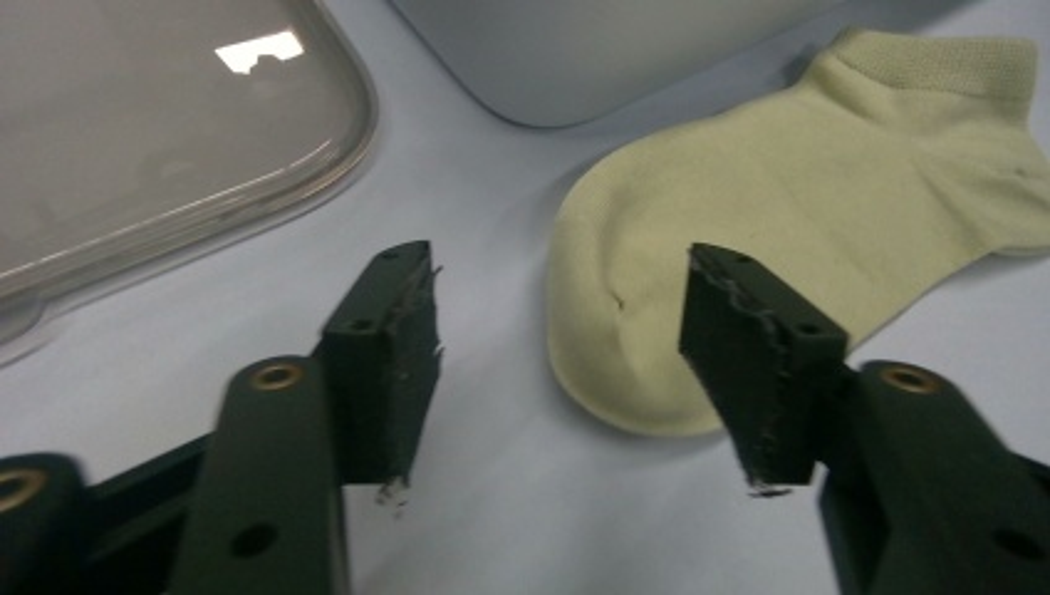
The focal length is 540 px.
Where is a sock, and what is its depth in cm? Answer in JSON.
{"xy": [865, 179], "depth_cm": 17.4}
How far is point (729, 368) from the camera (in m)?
0.089
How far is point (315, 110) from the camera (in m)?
0.163
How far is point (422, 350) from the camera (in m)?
0.094
